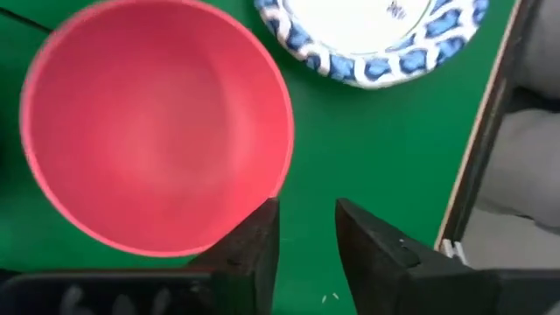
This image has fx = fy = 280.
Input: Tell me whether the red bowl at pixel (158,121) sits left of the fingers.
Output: yes
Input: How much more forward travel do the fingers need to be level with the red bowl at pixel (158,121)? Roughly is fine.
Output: About 11 centimetres, forward only.
